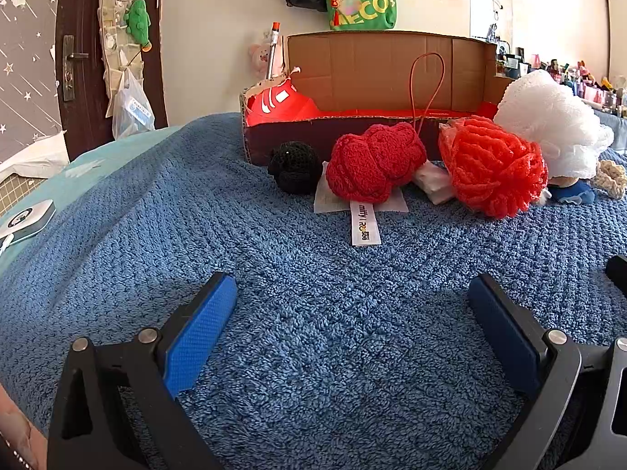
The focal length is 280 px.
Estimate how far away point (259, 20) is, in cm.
118.3
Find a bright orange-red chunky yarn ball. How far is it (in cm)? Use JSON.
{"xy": [495, 165], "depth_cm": 13.7}
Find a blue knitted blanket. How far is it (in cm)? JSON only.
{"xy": [335, 343], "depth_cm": 8.5}
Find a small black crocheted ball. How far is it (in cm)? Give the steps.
Location: (294, 167)
Opposite edges: (289, 193), (301, 142)
Apparent span = sqrt((301 - 289)^2 + (193 - 142)^2) = 52 px
Real span: about 3.4 cm
Depth = focal length * real span / apparent span = 280 * 3.4 / 52 = 18.3 cm
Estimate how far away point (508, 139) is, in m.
0.14
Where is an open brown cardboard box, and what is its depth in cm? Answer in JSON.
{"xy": [390, 69], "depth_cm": 43.6}
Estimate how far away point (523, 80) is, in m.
0.17
